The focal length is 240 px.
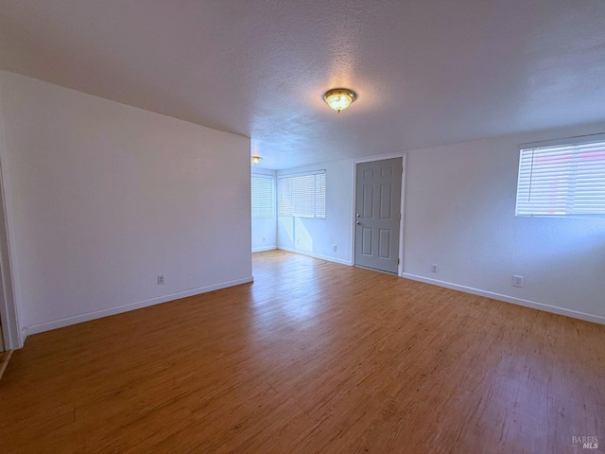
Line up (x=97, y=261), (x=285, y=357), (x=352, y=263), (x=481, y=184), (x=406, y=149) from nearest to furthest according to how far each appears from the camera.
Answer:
(x=285, y=357)
(x=97, y=261)
(x=481, y=184)
(x=406, y=149)
(x=352, y=263)

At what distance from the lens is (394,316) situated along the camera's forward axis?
8.95 feet

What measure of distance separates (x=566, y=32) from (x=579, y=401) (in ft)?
7.51

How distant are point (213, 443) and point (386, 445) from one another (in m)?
0.92

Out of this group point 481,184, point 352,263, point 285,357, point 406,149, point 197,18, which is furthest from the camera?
point 352,263

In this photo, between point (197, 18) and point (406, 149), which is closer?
point (197, 18)

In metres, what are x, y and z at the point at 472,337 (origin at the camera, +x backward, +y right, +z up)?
(-2.31, 1.67, -1.08)

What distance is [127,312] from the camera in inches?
106

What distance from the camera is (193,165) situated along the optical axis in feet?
10.3

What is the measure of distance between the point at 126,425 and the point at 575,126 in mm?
4927

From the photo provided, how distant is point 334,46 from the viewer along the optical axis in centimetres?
152

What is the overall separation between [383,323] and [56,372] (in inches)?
112

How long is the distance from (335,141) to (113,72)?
2692mm

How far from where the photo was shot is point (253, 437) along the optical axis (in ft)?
4.21

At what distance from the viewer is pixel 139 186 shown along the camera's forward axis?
2.73 m

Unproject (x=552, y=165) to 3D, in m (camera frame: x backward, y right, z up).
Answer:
(-2.88, 3.05, 0.74)

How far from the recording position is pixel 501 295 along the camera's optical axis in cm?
325

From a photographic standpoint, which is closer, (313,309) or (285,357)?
(285,357)

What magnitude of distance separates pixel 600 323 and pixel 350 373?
3.06m

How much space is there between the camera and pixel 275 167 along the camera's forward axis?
6.25 m

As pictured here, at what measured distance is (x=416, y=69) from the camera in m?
1.73

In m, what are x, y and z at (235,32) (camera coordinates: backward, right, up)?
(-1.43, -0.40, 1.18)

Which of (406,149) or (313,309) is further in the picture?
(406,149)
